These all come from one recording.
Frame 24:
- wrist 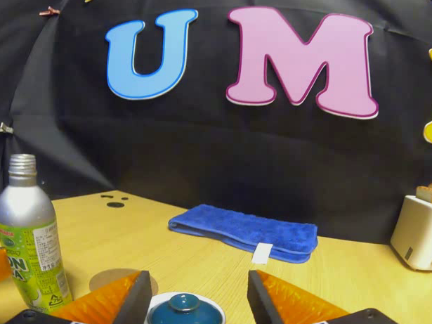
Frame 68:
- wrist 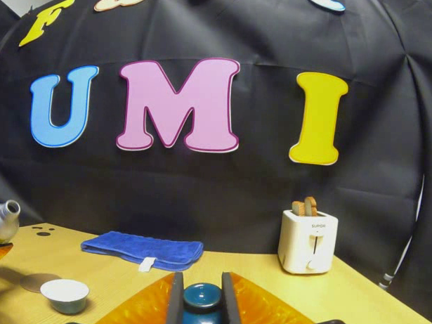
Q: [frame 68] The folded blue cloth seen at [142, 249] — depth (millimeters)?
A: 607mm
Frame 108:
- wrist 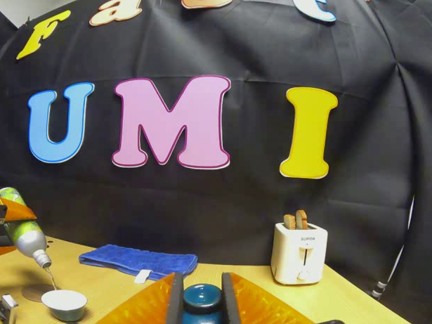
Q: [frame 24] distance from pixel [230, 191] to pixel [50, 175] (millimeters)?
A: 733mm
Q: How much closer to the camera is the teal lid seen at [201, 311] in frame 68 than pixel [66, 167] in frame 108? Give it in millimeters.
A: 604mm
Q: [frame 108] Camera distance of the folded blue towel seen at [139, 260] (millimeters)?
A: 618mm
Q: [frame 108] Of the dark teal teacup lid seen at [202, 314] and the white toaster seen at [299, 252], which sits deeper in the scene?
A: The white toaster
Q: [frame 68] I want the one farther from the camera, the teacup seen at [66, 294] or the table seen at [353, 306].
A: The table
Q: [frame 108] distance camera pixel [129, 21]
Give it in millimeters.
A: 700mm
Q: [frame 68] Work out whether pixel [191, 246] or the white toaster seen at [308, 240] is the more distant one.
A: Pixel [191, 246]
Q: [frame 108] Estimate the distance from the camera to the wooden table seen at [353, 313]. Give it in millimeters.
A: 287mm
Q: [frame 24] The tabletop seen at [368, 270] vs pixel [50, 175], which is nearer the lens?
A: The tabletop seen at [368, 270]
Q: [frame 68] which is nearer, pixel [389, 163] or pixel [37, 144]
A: Pixel [389, 163]
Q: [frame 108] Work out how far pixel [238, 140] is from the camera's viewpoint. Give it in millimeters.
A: 652mm
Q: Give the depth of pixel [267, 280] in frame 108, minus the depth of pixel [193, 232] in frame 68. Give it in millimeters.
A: -164mm
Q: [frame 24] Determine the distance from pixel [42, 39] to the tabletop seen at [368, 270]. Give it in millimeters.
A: 1540mm
